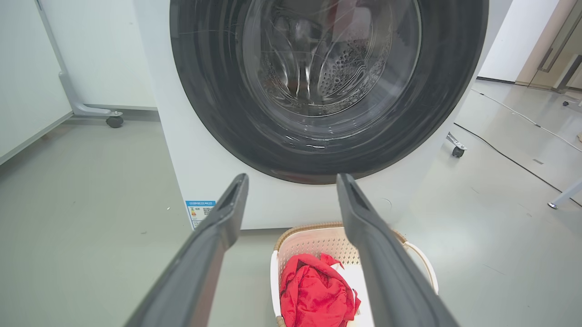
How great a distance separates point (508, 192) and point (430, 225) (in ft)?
1.79

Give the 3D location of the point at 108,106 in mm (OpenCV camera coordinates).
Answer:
(-944, -342, 1094)

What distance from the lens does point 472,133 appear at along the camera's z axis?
142.8 centimetres

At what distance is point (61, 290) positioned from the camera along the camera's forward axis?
454 mm

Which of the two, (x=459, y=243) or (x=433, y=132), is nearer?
(x=433, y=132)

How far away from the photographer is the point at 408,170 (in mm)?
528

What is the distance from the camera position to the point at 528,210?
86.5 centimetres

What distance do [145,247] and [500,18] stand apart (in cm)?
87.6

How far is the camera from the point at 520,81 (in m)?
2.75

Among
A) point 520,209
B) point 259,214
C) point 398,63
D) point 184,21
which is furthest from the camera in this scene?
point 520,209

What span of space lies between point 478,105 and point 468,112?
1.267 ft

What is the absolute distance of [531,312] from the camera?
21.12 inches

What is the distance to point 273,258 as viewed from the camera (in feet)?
1.38

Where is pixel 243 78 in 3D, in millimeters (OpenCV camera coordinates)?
(-83, -160, 372)

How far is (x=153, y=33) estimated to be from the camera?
30.9 cm

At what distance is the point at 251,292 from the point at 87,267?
0.40 metres

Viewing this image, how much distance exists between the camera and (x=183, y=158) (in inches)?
17.43

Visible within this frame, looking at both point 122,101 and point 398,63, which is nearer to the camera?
point 398,63

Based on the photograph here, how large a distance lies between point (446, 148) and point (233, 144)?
49.20 inches

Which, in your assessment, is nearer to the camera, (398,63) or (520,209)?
(398,63)

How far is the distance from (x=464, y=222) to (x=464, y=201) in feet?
0.45

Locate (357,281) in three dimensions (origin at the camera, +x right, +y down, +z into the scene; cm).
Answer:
(15.9, 26.7, 53.9)

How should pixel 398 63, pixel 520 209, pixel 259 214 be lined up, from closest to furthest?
pixel 398 63 → pixel 259 214 → pixel 520 209
